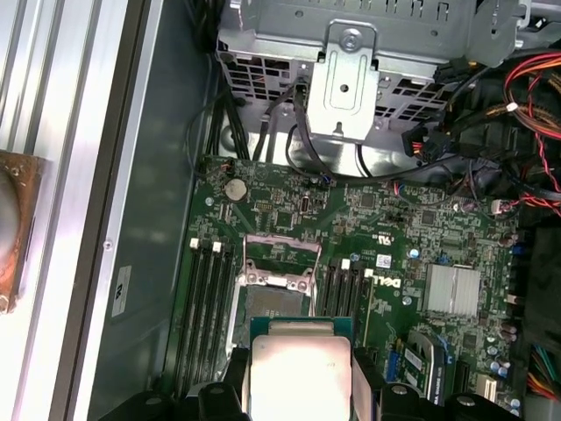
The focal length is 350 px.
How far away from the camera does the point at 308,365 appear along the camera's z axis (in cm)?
14.1

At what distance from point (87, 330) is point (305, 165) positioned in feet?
0.760

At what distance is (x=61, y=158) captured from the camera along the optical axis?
0.353 metres

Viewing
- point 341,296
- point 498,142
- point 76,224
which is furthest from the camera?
point 76,224

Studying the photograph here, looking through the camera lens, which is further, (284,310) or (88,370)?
(284,310)

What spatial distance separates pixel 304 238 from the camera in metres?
0.323

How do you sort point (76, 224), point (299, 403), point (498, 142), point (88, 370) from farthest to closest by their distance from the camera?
point (76, 224), point (498, 142), point (88, 370), point (299, 403)

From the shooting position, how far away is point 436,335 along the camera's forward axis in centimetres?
31.2

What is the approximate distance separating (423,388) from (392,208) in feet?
0.497

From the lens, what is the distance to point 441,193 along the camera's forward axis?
0.324 metres

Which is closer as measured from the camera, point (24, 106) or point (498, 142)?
point (498, 142)

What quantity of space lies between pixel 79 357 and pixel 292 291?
0.182 meters

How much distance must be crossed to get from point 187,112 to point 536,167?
312 mm

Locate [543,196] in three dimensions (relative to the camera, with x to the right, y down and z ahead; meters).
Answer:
(0.190, -0.013, 0.247)

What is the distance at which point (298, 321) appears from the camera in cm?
15.3

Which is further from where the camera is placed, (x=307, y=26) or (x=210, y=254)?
(x=210, y=254)

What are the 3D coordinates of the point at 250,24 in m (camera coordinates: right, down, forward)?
(-0.020, -0.125, 0.227)

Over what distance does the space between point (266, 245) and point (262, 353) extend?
18.4cm

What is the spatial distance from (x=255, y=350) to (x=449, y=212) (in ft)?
0.831

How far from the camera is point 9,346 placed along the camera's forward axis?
13.30 inches

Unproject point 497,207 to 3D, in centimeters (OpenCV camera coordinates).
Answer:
(19.9, -0.6, 31.6)

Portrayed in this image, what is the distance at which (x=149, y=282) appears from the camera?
256 millimetres

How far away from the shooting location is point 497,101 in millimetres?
246
